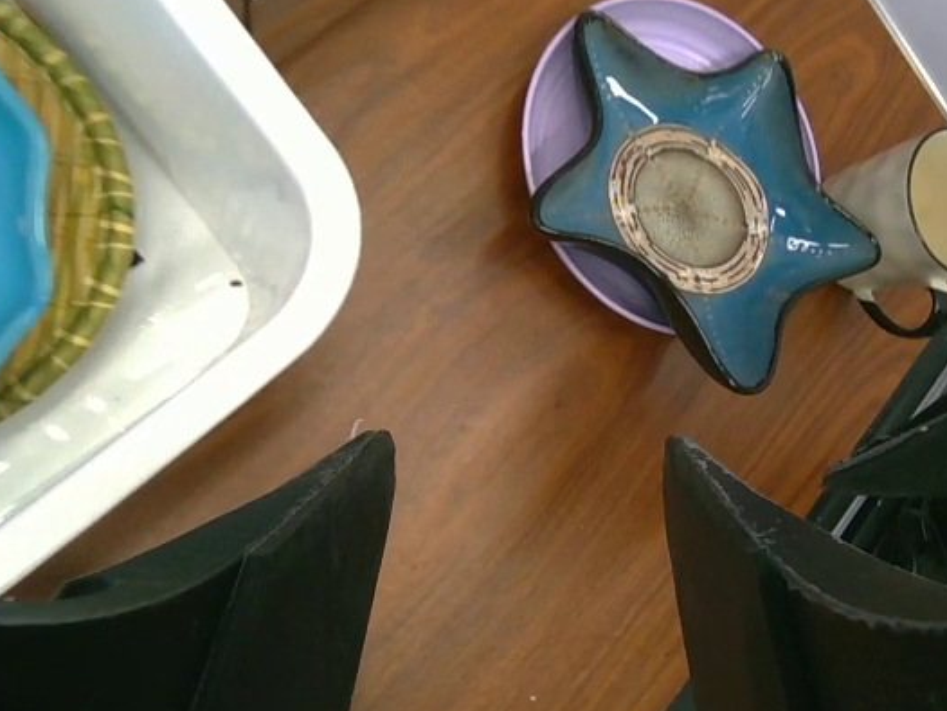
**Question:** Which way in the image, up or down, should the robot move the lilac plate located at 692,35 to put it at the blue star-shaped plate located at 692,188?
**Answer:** Down.

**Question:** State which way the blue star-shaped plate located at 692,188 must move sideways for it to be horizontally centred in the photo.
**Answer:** Left.

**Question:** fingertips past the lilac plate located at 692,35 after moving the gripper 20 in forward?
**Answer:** Yes.

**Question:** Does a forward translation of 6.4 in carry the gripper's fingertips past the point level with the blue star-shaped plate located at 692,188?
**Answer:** No.

